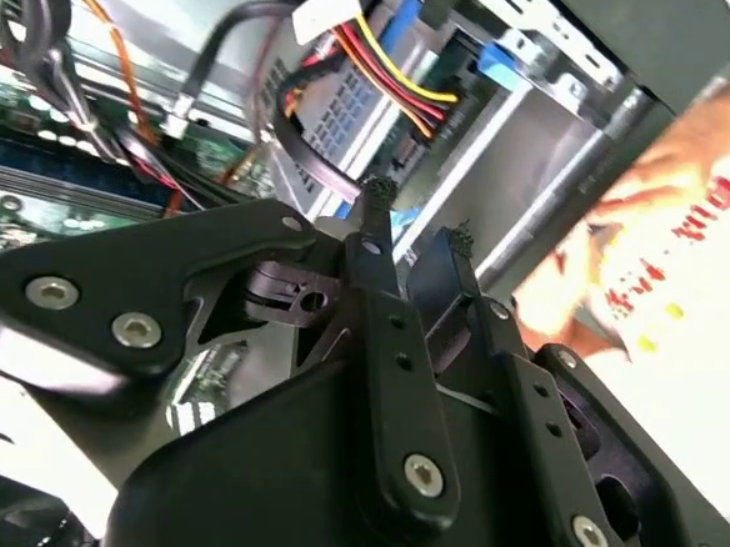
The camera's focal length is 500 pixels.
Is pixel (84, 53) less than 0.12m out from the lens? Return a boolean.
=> false
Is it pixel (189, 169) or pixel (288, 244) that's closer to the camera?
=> In the depth comparison of pixel (189, 169) and pixel (288, 244), the closer one is pixel (288, 244).
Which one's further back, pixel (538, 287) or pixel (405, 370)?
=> Given pixel (538, 287) and pixel (405, 370), the farther one from the lens is pixel (538, 287).
